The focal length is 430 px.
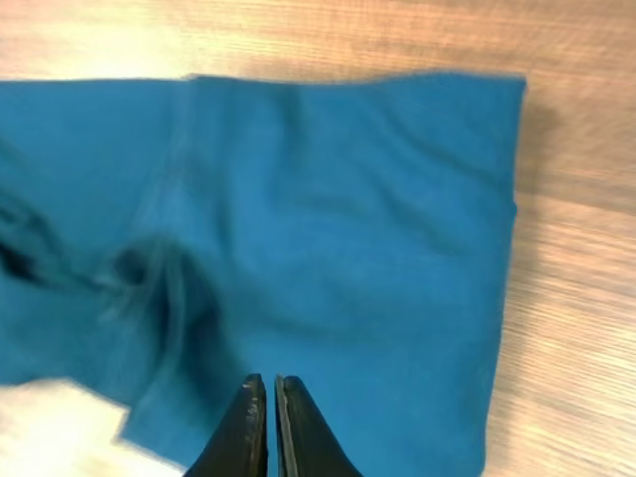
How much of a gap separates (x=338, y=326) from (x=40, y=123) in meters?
0.24

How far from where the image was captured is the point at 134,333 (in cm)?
25.0

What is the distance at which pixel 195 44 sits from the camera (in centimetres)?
27.2

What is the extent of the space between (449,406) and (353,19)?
0.22 metres

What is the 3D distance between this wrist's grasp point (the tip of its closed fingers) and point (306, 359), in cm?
14.4

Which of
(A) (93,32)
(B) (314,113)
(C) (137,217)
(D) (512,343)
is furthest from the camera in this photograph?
(A) (93,32)

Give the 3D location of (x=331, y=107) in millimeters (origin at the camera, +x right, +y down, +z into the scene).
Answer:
(7, -73, 241)

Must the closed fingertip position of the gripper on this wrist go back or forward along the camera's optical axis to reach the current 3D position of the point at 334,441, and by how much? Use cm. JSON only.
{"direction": "back", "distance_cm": 3.0}

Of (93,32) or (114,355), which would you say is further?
(93,32)

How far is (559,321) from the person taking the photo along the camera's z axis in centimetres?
22.0

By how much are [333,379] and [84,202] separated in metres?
0.20

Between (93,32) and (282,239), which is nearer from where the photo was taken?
(282,239)

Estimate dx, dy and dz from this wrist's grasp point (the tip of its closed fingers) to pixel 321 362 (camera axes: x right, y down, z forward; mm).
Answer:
(10, 32, 138)

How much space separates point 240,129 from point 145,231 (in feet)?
0.29

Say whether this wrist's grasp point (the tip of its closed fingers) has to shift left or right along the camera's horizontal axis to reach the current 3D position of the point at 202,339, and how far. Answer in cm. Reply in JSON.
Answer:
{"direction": "left", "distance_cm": 5.9}

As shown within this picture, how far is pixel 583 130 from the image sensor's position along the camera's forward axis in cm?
22.6

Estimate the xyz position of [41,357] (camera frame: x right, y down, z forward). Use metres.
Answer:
(-0.179, 0.077, 0.262)

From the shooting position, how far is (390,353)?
226 mm

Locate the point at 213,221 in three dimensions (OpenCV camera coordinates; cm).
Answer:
(-6.1, -1.0, 24.8)

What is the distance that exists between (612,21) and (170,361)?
0.970ft

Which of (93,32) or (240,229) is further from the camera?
(93,32)

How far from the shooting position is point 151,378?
9.65 inches

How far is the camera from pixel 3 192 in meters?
0.28

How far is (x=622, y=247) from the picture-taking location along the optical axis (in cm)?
21.8

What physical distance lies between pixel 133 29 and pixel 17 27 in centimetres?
10.4

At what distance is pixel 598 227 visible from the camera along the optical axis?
0.22 metres

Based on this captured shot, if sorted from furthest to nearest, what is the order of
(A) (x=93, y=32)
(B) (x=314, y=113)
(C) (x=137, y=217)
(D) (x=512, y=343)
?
1. (A) (x=93, y=32)
2. (C) (x=137, y=217)
3. (B) (x=314, y=113)
4. (D) (x=512, y=343)
